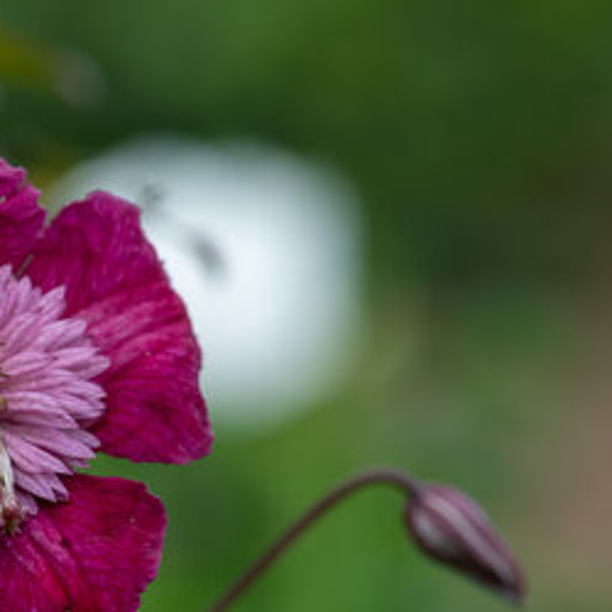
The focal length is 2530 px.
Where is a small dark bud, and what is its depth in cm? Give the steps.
Pixel: (463, 539)
Edge pixels: (412, 495), (525, 593)
Span in pixels = sqrt((525 - 412)**2 + (593 - 495)**2) = 150 px
Actual span ~ 1.9 cm
Distance = focal length * actual span / span in pixels = 2530 * 1.9 / 150 = 32.0 cm
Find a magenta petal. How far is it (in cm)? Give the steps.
Pixel: (128, 329)
Edge pixels: (79, 201), (179, 461)
Span in pixels = sqrt((179 - 79)**2 + (461 - 201)**2) = 279 px
Actual span ~ 3.3 cm
Distance = focal length * actual span / span in pixels = 2530 * 3.3 / 279 = 29.9 cm
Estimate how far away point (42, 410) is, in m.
0.297
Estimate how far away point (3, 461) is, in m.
0.291
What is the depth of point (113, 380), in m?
0.299
